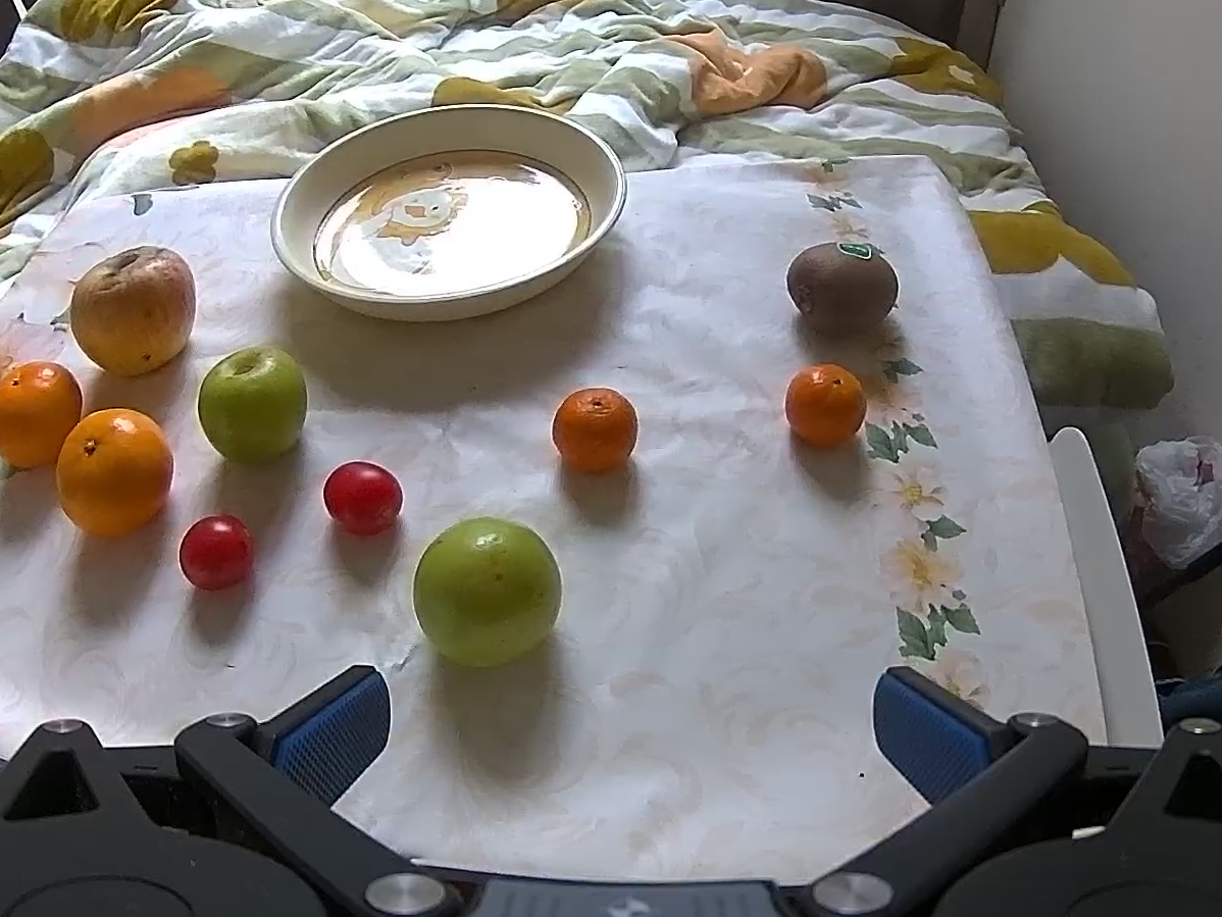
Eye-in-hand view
The green apple @ (488, 587) has a width of 0.053 meters.
Of the cream bowl @ (437, 213) and the green apple @ (488, 587), the one in front from the camera's view is the green apple.
